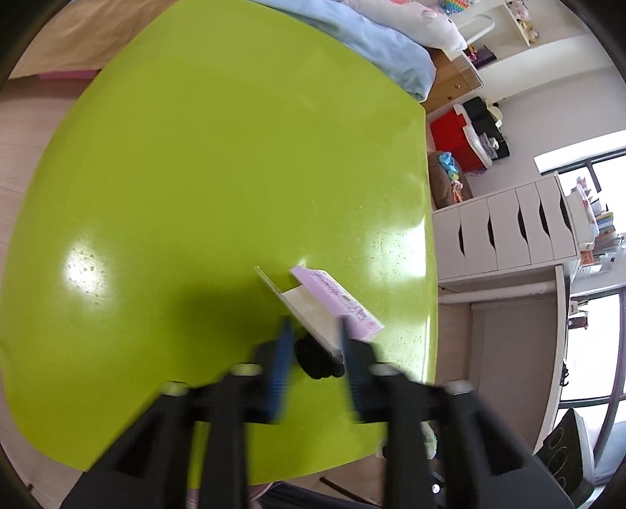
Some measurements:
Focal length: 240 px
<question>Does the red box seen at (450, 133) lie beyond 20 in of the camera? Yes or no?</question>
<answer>Yes.</answer>
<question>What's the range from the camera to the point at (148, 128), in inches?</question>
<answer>Approx. 4.8 in.</answer>
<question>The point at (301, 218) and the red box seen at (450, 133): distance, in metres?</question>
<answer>Approx. 1.601 m.</answer>
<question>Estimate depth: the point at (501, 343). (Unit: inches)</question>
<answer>Approx. 41.2 in.</answer>
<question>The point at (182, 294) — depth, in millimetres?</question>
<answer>Approx. 128 mm.</answer>
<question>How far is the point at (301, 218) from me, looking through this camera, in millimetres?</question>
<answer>Approx. 185 mm.</answer>
